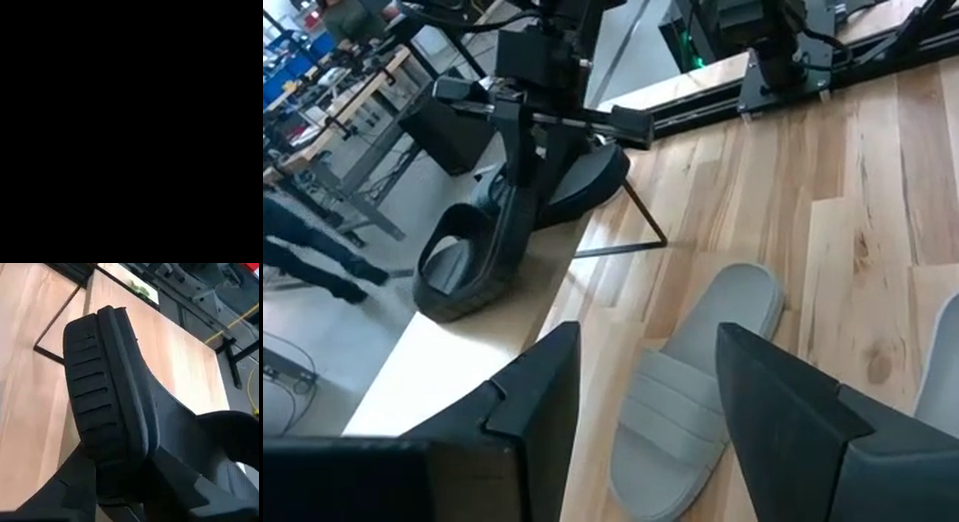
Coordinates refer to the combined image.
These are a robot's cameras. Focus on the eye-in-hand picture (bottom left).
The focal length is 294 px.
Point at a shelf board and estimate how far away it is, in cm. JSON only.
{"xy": [160, 358], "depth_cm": 29.9}
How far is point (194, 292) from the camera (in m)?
3.60
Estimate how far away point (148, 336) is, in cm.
30.5
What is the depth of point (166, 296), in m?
3.12
